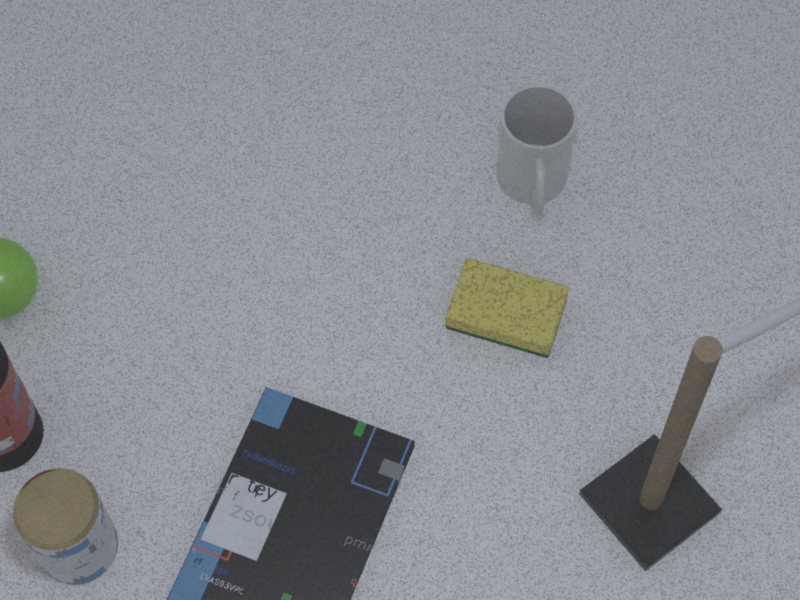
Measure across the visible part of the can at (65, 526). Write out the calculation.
Physical size ≈ 7.2 cm
Opposite edges: (30, 550), (102, 502)
Size in the image = √((102 - 30)² + (550 - 502)²) = 87 px
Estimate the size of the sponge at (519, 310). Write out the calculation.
Physical size ≈ 10.5 cm
Opposite edges: (454, 292), (559, 322)
Size in the image = √((559 - 454)² + (322 - 292)²) = 109 px
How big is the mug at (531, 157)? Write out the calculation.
Physical size ≈ 12.4 cm
Opposite edges: (525, 203), (543, 85)
Size in the image = √((543 - 525)² + (203 - 85)²) = 119 px
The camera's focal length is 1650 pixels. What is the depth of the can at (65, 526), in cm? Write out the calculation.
Depth = focal length · physical size / size in the image = 1650 · 7.2 / 87 = 136.6 cm
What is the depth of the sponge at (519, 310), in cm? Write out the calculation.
Depth = focal length · physical size / size in the image = 1650 · 10.5 / 109 = 158.9 cm
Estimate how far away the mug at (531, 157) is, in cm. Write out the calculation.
Depth = focal length · physical size / size in the image = 1650 · 12.4 / 119 = 171.9 cm
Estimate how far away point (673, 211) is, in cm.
166.2
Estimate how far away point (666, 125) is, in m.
1.71
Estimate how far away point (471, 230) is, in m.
1.65
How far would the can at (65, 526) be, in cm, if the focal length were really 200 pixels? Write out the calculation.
Depth = focal length · physical size / size in the image = 200 · 7.2 / 87 = 16.6 cm
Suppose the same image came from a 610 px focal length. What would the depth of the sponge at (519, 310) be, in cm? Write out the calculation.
Depth = focal length · physical size / size in the image = 610 · 10.5 / 109 = 58.8 cm
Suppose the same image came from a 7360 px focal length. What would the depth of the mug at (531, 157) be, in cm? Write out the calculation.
Depth = focal length · physical size / size in the image = 7360 · 12.4 / 119 = 766.9 cm
